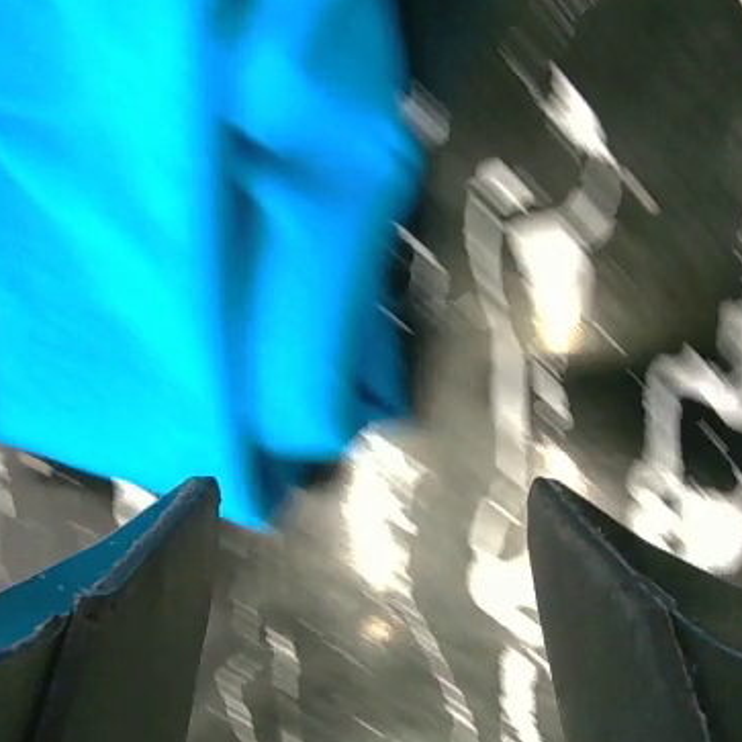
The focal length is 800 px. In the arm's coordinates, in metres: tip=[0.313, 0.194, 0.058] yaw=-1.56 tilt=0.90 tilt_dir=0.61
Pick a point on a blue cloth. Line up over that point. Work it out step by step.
Blue cloth: pixel (170, 74)
Spot straight below the gripper: (481, 453)
Error right in the picture ~ -0.055 m
Error up in the picture ~ 0.083 m
Picture right, in the arm's axes = (cos(yaw), sin(yaw)) = (cos(-1.56), sin(-1.56)) = (0.011, -1.000)
Picture up, in the arm's axes = (-sin(yaw), cos(yaw)) = (1.000, 0.011)
Move = error right * picture right + error up * picture up = -0.055 * (0.011, -1.000) + 0.083 * (1.000, 0.011) = (0.082, 0.056) m
Target = tip + move = (0.313, 0.194) + (0.082, 0.056) = (0.395, 0.250) m
Distance to move = sqrt(0.082**2 + 0.056**2) = 0.099 m
Already lined up (within 0.02 m)? 0.099 >= 0.02, so no
